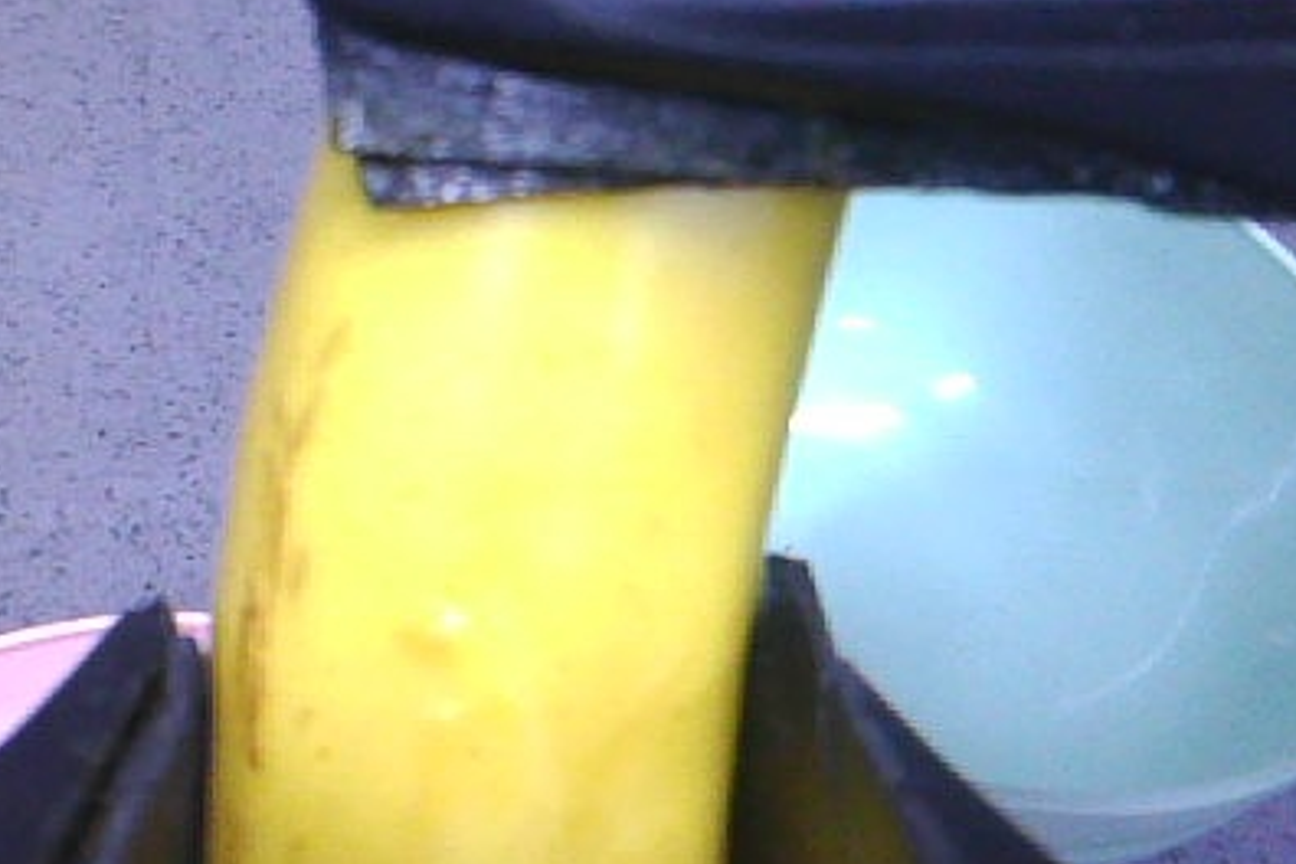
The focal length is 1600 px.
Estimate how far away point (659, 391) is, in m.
0.10
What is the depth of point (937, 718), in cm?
35.0
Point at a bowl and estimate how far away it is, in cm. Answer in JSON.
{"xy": [1111, 505], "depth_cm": 36.3}
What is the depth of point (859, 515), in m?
0.39
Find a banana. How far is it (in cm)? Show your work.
Pixel: (508, 459)
Opposite edges: (216, 676), (729, 742)
Span in the image = sqrt((729 - 216)**2 + (742 - 676)**2) = 517 px
Real span ~ 3.5 cm
Depth = focal length * real span / span in the image = 1600 * 3.5 / 517 = 10.8 cm
